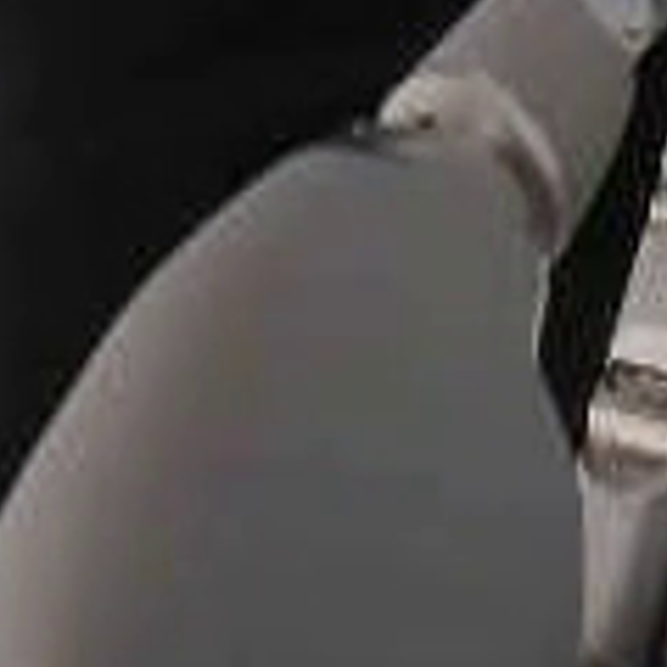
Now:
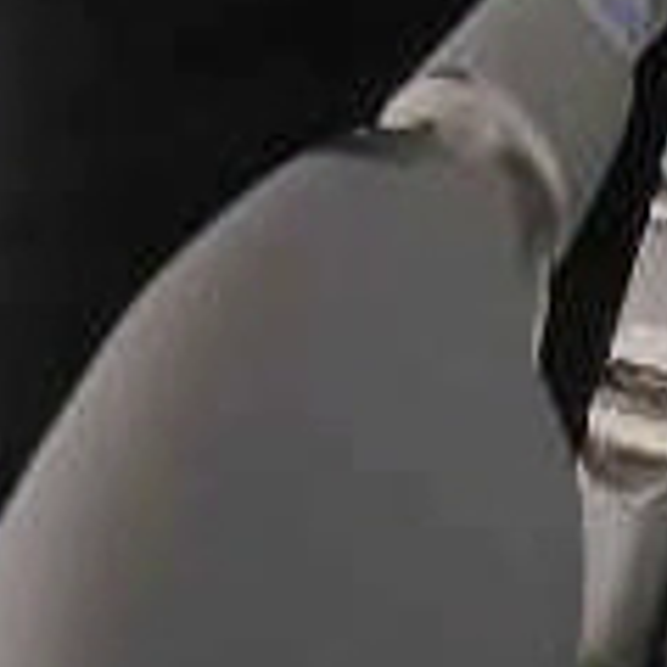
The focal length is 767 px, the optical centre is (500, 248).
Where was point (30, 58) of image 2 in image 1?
out of view
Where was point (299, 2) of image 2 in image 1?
[255, 6]
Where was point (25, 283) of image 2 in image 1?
out of view
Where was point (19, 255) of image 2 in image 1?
out of view
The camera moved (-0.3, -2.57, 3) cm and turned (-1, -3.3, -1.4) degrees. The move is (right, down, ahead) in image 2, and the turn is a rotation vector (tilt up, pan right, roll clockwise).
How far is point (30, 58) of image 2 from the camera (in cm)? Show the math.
In image 1: out of view, so can't triangulate
Estimated depth ≈ 112.4 cm
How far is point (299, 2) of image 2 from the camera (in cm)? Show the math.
In image 1: (255, 6)
Lens distortion: too large to triangulate
Estimated depth ≈ 85.2 cm
